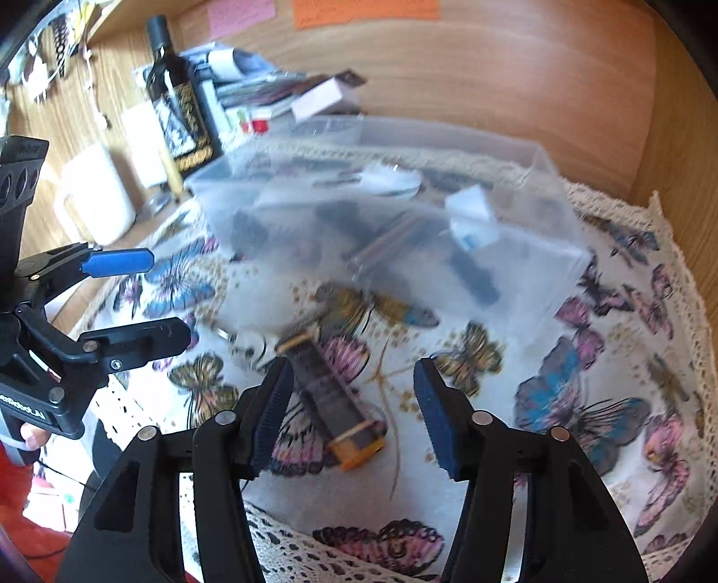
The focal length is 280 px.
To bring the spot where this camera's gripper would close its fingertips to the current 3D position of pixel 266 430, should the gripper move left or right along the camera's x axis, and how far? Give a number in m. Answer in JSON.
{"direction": "left", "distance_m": 0.029}

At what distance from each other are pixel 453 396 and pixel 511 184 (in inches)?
11.00

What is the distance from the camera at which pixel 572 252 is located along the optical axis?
0.290 ft

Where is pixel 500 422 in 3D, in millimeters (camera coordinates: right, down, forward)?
(45, 38, 70)

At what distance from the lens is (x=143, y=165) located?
13.06 inches

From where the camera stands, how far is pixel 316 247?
0.542 ft

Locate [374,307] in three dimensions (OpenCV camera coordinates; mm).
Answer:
(14, 6, 170)

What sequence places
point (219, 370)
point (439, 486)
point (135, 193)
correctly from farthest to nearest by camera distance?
point (135, 193) > point (219, 370) > point (439, 486)

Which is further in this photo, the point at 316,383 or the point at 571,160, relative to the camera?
the point at 571,160

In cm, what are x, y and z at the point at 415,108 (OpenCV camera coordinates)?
(8.8, -26.2, 31.3)

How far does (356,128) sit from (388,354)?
0.763 ft

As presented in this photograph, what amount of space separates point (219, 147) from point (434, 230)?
0.342 meters

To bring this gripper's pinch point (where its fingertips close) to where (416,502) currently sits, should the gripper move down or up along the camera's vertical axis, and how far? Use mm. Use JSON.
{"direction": "down", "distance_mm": 56}

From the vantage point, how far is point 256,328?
0.169 meters

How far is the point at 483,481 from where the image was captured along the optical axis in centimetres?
5.0

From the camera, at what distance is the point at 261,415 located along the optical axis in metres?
0.078

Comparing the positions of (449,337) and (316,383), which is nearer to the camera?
(316,383)

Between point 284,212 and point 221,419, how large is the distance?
118mm

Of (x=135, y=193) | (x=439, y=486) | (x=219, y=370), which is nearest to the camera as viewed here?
(x=439, y=486)

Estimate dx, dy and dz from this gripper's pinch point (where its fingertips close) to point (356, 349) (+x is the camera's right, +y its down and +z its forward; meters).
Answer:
(0.002, -0.007, 0.025)

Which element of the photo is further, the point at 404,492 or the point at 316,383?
the point at 316,383

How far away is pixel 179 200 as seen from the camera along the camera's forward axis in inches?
13.46

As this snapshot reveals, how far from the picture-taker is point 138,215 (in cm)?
34.2

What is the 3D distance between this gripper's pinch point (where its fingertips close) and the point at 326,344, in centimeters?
3.4

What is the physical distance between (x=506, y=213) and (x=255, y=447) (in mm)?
266

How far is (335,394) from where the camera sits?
127 millimetres

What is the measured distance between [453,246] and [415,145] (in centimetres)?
19.4
